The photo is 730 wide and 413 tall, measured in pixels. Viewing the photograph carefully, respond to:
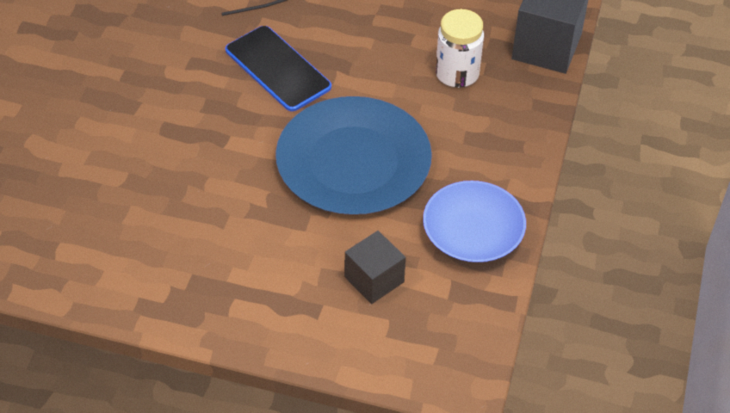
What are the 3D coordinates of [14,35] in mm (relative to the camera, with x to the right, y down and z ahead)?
(-490, -239, 1866)

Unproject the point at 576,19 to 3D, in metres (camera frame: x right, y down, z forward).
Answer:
(0.280, -0.248, 1.768)

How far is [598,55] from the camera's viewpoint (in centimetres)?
300.3

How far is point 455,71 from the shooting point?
1786mm

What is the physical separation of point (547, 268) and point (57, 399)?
38.16 inches

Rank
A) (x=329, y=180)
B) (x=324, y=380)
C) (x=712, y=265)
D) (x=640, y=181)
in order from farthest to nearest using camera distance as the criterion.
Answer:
1. (x=640, y=181)
2. (x=712, y=265)
3. (x=329, y=180)
4. (x=324, y=380)

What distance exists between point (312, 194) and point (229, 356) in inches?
9.77

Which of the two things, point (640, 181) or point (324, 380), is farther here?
point (640, 181)

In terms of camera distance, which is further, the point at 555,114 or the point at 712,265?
the point at 712,265

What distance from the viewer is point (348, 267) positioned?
159.1 cm

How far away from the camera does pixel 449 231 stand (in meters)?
1.656

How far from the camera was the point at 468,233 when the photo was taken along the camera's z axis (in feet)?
5.430

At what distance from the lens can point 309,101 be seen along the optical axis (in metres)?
1.791

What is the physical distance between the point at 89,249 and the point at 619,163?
1464 mm

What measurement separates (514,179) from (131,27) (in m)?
0.587

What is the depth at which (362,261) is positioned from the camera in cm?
156.7

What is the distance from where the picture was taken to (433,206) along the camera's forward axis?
1660 millimetres
